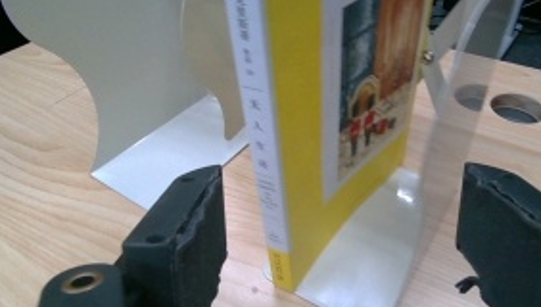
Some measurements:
The book near (x=296, y=77) appears at a camera distance of 0.173 meters.
The surface at (x=528, y=158) lies at a distance from the book near (x=296, y=77) of about 0.247 meters.
The picture puts the surface at (x=528, y=158) at a depth of 0.318 meters.
